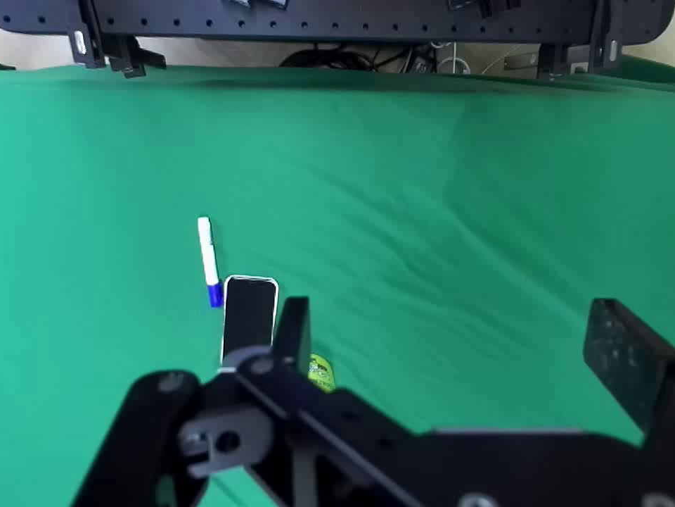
[INFO] depth order the point at (100, 133) vs the point at (640, 457) - farther: The point at (100, 133)
[INFO] depth order the point at (350, 255) vs the point at (126, 403) - farther: The point at (350, 255)
[INFO] depth order the point at (668, 316) vs the point at (526, 149) - farther: The point at (668, 316)
[INFO] the point at (390, 117) depth (from camera): 686 millimeters
[INFO] measured distance the point at (526, 149) to the point at (668, 316): 388 millimeters
[INFO] 3D distance between the point at (126, 403) and the point at (100, 133): 641 millimeters
